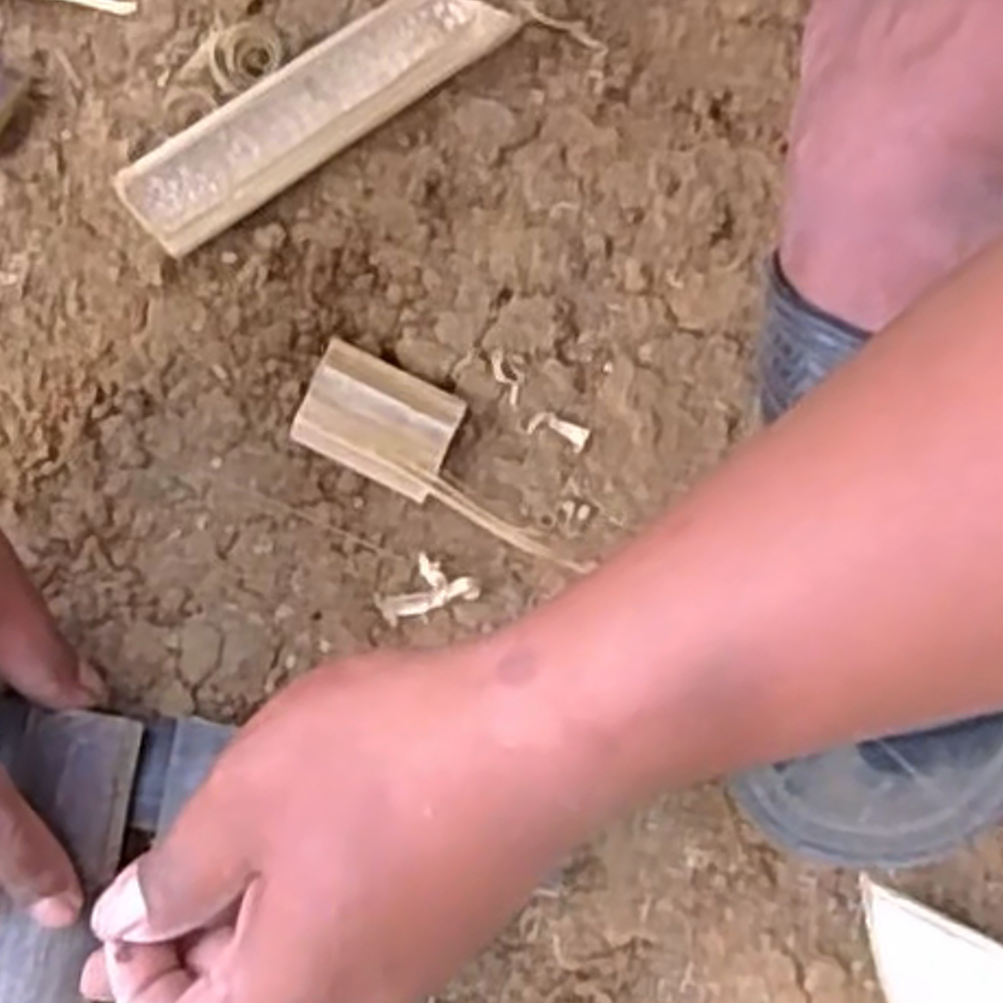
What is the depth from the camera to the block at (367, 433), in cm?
45.4
